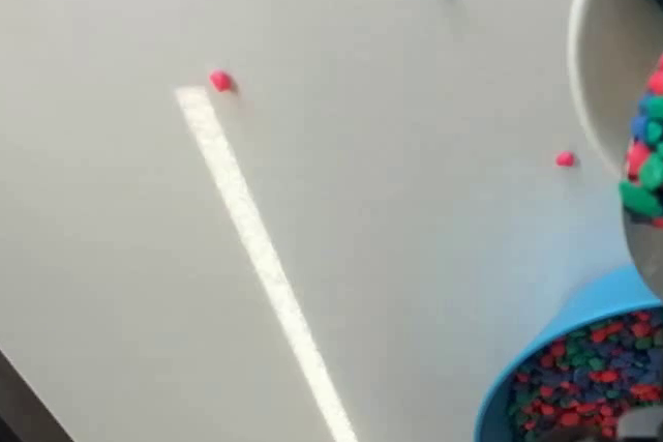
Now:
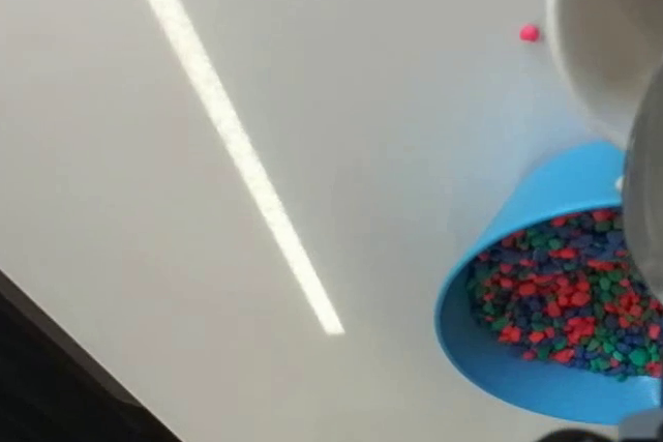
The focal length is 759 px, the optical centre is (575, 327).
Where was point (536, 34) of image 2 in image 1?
[572, 158]
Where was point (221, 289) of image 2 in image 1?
[267, 437]
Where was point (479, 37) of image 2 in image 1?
[518, 167]
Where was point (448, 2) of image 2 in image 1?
[489, 136]
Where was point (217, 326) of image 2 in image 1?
out of view
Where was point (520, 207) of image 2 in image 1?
[559, 321]
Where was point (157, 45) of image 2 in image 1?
[224, 189]
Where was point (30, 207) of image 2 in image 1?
[94, 356]
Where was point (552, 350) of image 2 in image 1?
out of view
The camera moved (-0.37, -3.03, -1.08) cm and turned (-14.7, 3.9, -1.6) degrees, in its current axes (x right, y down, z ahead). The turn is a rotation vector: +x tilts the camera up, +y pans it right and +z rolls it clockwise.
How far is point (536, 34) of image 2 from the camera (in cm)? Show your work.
Same point in image 1: (572, 158)
Lens distortion: small
Without the rotation = (572, 158) rotated by (14.7, -3.9, 1.6) degrees = (525, -66)
Shift in y = -66 - 34 = -100 px
Pixels from centre = -66 - 327 = -393 px
Depth = (focal length * move down - pixels from centre * move ahead) / shift = (759 * (-3.03) - (-393) * (-1.08)) / (-100) = (-2299.77 - 424.44) / (-100) = -2724.21 / (-100) = 27.2 cm
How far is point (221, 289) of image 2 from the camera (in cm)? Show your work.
Same point in image 1: (267, 437)
Lens distortion: small
Without the rotation = (267, 437) rotated by (14.7, -3.9, 1.6) degrees = (205, 232)
Shift in y = 232 - 289 = -57 px
Pixels from centre = 232 - 327 = -95 px
Depth = (focal length * move down - pixels from centre * move ahead) / shift = (759 * (-3.03) - (-95) * (-1.08)) / (-57) = (-2299.77 - 102.6) / (-57) = -2402.37 / (-57) = 42.1 cm
